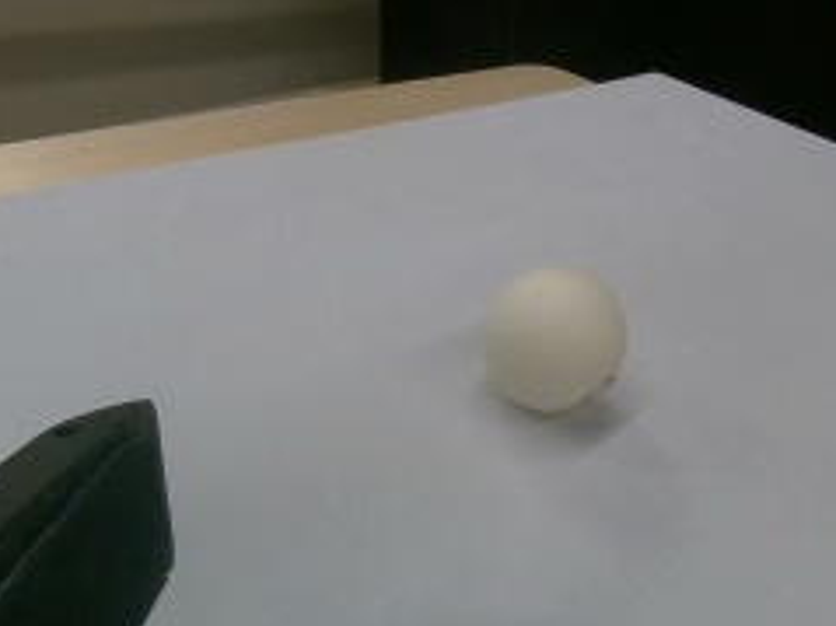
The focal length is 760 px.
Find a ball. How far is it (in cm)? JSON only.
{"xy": [554, 337], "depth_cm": 19.3}
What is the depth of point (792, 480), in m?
0.204
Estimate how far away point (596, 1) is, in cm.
104.0
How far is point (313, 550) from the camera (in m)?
0.171
